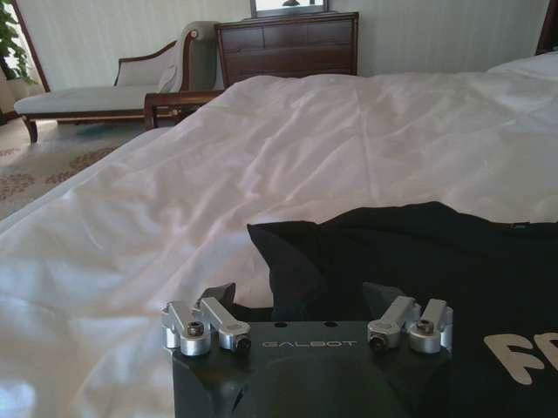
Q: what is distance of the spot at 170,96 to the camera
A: 1628 millimeters.
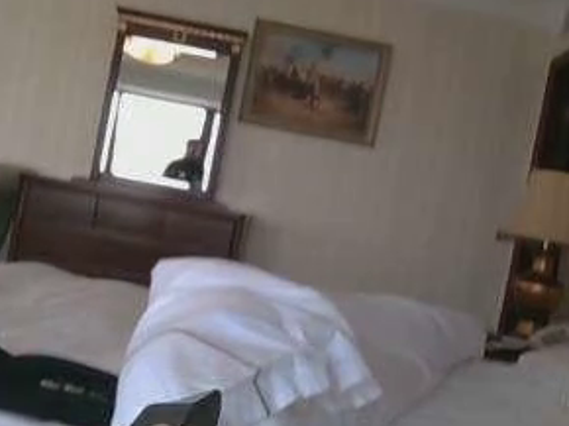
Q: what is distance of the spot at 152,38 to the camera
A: 4427 millimeters.
